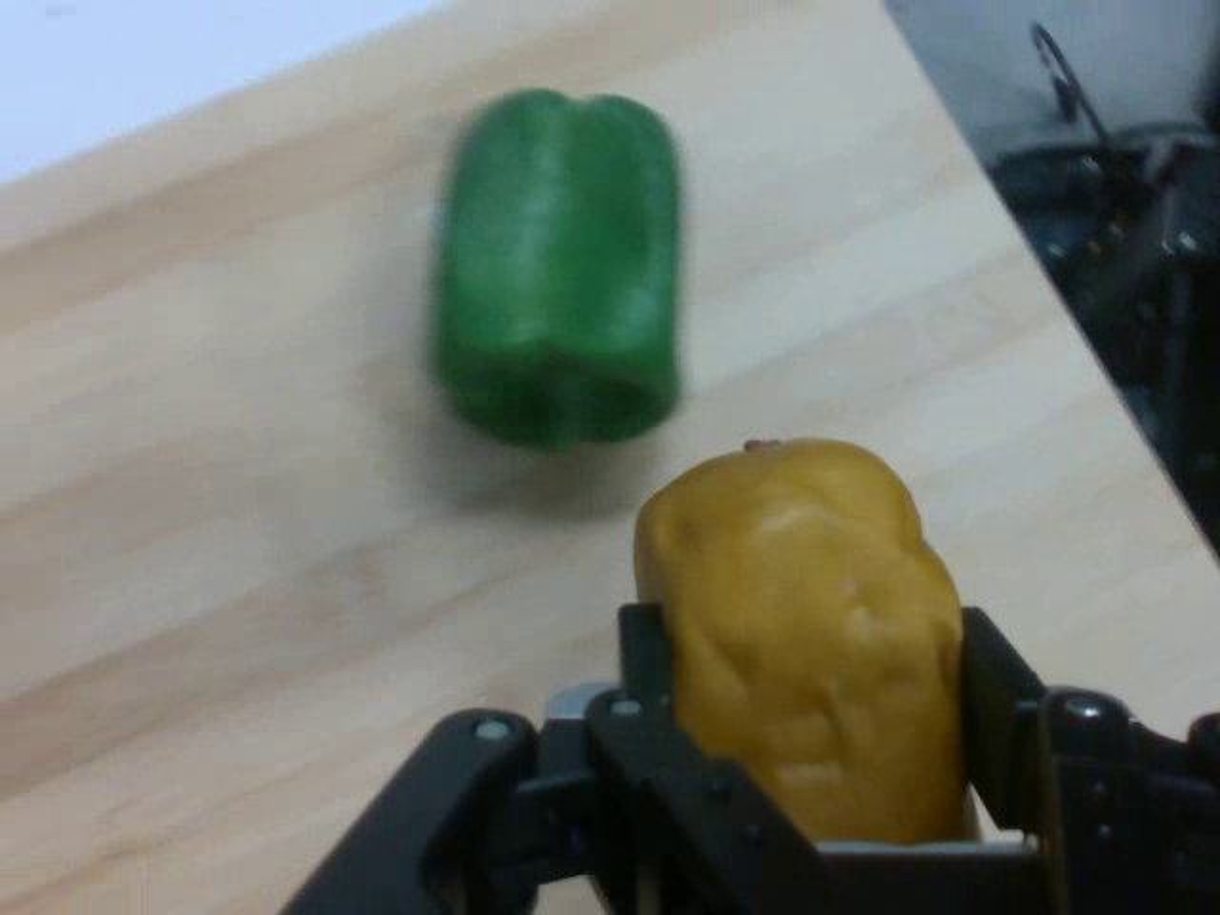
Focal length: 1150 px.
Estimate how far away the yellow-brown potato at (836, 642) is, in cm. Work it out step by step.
Physical span ~ 4.1 cm
Edge pixels: (673, 646), (961, 639)
Span in pixels = sqrt((961 - 673)**2 + (646 - 639)**2) = 288 px
Distance from the camera = focal length * physical span / span in pixels = 1150 * 4.1 / 288 = 16.4 cm
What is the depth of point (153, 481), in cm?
32.4
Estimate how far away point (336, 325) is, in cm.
33.5
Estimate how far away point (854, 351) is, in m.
0.34
